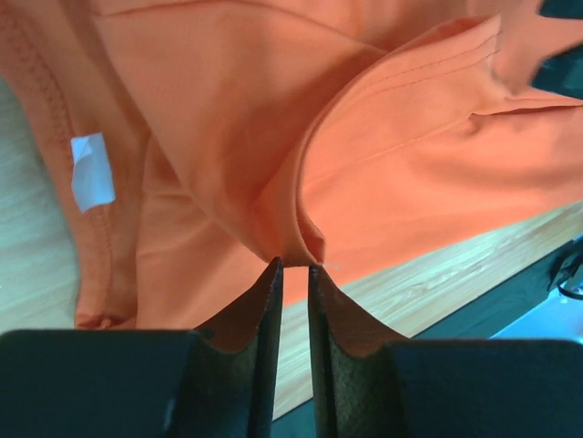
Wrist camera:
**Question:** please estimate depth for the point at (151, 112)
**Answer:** About 12 cm

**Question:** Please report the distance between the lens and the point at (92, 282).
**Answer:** About 16 cm

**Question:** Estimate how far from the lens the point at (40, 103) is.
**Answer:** About 12 cm

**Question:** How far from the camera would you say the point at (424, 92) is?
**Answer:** About 16 cm

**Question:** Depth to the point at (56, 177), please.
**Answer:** About 13 cm

